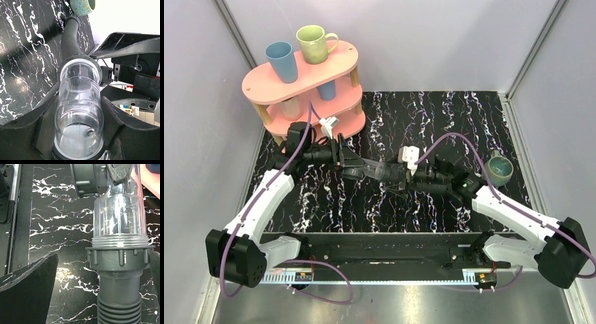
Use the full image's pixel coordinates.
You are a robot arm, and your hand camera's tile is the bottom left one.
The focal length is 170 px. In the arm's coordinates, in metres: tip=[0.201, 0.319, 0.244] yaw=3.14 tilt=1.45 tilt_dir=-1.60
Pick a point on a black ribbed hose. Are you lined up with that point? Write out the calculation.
Black ribbed hose: at (120, 313)
Where the gripper would land, going straight down: (102, 254)
Error right in the picture ≈ 0.020 m
Error up in the picture ≈ -0.043 m
Picture right, in the arm's axes = (cos(yaw), sin(yaw)) = (cos(3.14), sin(3.14)) = (-1.000, 0.002)
Picture up, in the arm's axes = (-sin(yaw), cos(yaw)) = (-0.002, -1.000)
Move = error right × picture right + error up × picture up = 0.020 × (-1.000, 0.002) + (-0.043) × (-0.002, -1.000) = (-0.020, 0.043) m
New position = tip + move = (0.201, 0.319) + (-0.020, 0.043) = (0.181, 0.362) m
Length of the move = √((-0.020)² + 0.043²) = 0.047 m
Lined up (within 0.02 m)? 0.047 ≥ 0.02, so no
